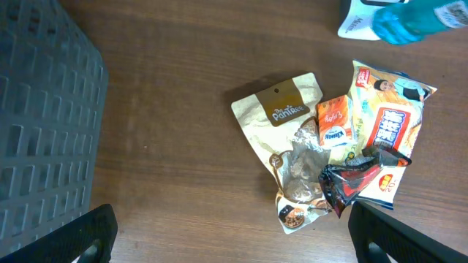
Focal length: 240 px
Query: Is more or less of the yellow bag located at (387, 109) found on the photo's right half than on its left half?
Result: more
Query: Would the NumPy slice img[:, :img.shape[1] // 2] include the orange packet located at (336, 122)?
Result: no
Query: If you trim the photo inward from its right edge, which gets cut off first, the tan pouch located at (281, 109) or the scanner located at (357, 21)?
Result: the scanner
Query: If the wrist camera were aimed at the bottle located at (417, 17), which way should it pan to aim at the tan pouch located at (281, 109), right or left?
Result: left
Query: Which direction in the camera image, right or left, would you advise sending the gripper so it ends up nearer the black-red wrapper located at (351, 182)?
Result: right
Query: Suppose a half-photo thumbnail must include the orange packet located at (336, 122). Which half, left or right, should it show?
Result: right
